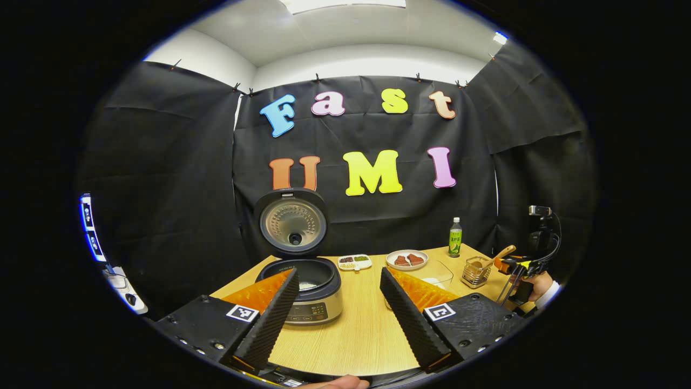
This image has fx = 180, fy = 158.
| viewer distance to the rice cooker located at (309, 289) (cm) | 31.9 |
| Euclidean distance the rice cooker located at (309, 289) to the surface at (397, 301) (cm) | 28.6 |
| the surface at (380, 118)/the surface at (254, 268) farther from lens | surface at (380, 118) |
